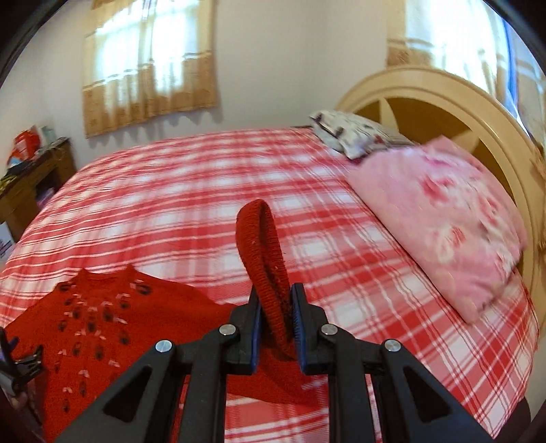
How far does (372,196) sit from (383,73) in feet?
2.881

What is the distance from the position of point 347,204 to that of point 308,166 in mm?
261

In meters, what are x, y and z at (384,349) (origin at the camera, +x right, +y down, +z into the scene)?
(0.043, 0.045, 0.064)

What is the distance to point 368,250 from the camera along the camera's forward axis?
416 millimetres

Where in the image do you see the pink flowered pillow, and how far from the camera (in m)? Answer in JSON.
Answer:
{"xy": [444, 218], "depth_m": 0.341}

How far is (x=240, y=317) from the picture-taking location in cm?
9.0

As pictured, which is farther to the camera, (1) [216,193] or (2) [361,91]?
(2) [361,91]

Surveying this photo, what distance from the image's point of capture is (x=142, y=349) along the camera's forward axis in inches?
9.31

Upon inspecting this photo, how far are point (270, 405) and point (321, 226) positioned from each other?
0.381 m

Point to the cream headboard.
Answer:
(444, 99)

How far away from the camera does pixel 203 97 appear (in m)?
1.441

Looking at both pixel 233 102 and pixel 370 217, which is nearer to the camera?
pixel 370 217

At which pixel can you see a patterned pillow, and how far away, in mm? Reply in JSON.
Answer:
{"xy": [355, 133], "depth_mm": 771}

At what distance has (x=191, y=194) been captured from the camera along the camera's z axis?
1.897 ft

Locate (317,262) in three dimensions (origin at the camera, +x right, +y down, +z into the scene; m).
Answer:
(0.083, 0.055, 0.390)

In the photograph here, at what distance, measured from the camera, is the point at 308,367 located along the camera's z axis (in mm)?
66

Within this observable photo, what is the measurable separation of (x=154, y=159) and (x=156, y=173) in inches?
8.47

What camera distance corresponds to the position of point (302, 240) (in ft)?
1.439

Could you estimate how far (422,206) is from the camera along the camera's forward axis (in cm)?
39.1

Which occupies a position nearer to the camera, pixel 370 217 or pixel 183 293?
pixel 183 293
